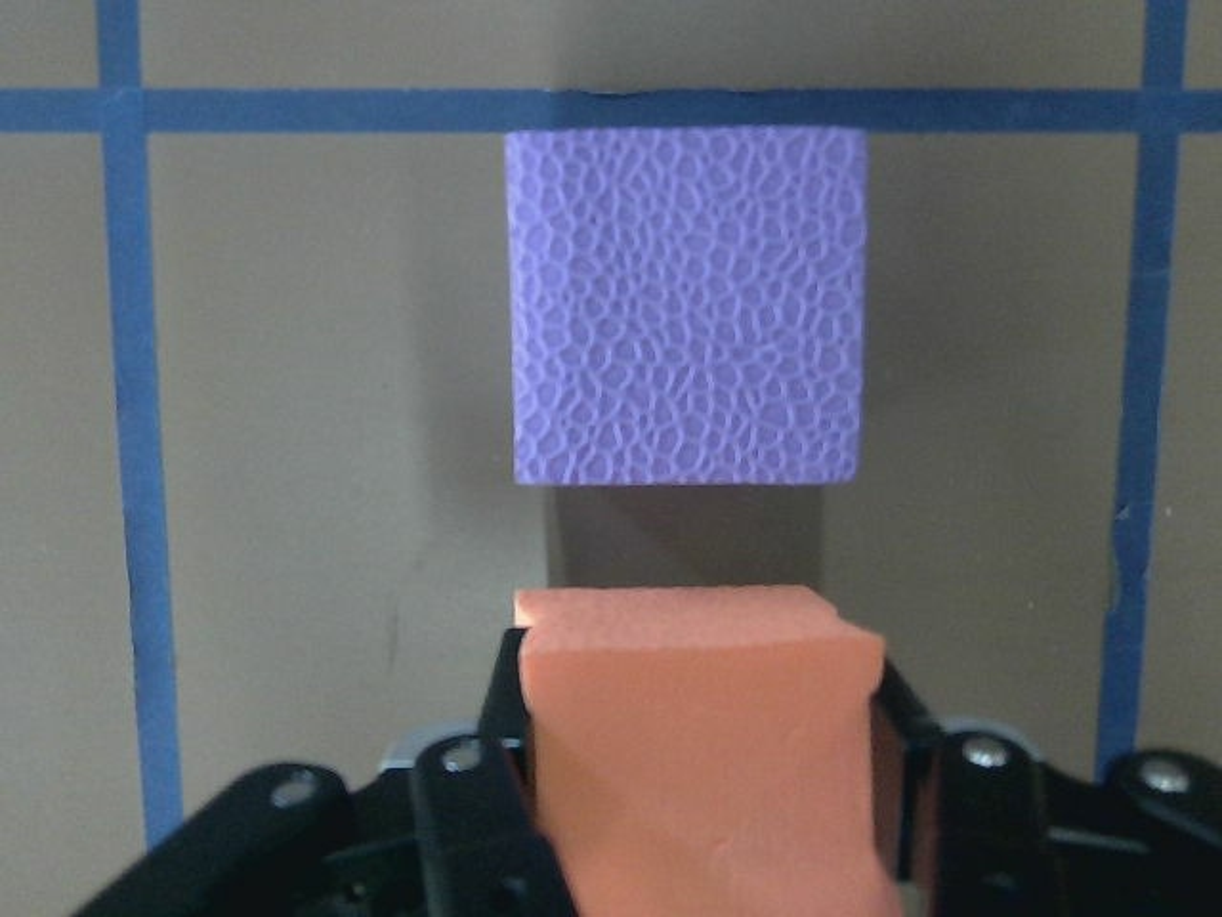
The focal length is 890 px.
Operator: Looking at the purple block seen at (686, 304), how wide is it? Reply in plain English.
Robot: About 0.059m across.
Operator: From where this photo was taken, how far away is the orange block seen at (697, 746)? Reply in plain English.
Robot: Its depth is about 0.145m.
